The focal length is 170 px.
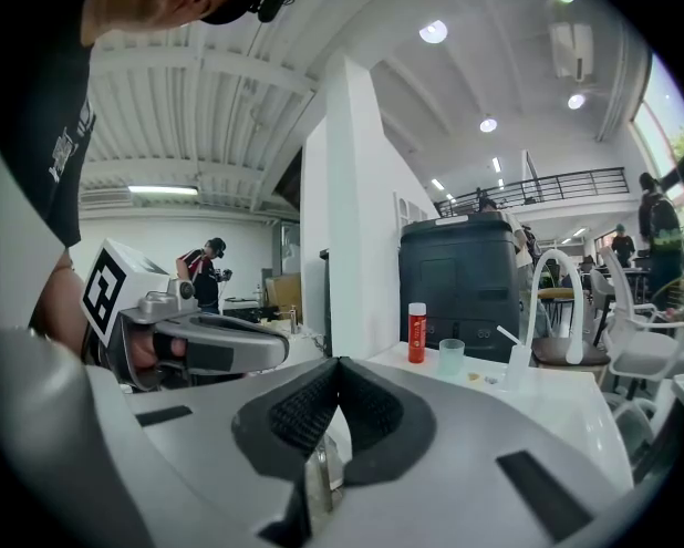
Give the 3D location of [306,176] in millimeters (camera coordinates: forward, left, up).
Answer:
(1528, 363, 983)

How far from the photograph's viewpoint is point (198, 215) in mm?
2704

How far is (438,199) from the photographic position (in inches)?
219.06

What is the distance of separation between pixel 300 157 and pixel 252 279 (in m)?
2.66

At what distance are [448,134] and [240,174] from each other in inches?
244.88

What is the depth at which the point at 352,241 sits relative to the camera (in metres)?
0.63

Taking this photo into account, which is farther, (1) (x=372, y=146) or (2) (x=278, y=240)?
(2) (x=278, y=240)

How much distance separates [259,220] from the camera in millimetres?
3374

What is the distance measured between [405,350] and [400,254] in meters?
0.45

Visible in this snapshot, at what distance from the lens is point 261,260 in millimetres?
3583

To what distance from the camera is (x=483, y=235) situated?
21.68 inches

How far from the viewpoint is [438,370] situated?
1.482 ft

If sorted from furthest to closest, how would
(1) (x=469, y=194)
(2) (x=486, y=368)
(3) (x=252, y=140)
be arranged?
(1) (x=469, y=194) > (3) (x=252, y=140) > (2) (x=486, y=368)

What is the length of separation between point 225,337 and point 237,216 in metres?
3.92

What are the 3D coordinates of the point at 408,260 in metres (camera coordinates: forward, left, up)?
(0.758, -0.317, 0.063)

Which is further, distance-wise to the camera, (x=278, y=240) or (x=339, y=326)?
(x=278, y=240)

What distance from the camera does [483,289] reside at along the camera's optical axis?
21.73 inches
